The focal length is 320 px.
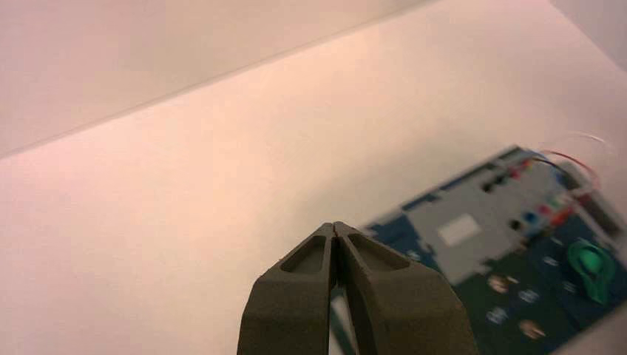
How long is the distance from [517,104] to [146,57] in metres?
0.633

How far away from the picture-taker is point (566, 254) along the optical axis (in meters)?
0.385

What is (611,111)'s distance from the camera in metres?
0.571

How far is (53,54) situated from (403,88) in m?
0.540

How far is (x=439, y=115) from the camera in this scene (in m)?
0.572

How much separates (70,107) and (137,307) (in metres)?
0.325

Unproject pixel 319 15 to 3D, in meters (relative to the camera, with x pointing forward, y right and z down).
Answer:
(0.565, 0.012, -0.291)

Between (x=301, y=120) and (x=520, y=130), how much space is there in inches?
15.20

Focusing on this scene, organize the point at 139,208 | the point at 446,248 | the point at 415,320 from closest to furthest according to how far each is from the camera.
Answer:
1. the point at 415,320
2. the point at 446,248
3. the point at 139,208

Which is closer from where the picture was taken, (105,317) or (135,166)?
(105,317)

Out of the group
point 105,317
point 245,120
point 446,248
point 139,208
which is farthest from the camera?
point 245,120

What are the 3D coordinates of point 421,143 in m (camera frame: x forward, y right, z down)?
(0.549, 0.186, -0.062)

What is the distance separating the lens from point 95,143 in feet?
1.814

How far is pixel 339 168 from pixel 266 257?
7.21 inches

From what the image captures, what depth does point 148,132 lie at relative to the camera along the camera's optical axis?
0.560 meters

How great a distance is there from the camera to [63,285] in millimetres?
457

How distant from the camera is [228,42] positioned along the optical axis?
52.4cm

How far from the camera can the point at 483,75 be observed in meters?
0.610

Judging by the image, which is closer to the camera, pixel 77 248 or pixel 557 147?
pixel 77 248

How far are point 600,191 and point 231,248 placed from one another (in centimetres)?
58.7

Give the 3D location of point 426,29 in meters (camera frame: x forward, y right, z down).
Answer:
(0.660, 0.237, -0.312)

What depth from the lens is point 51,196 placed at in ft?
1.682

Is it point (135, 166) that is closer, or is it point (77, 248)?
point (77, 248)
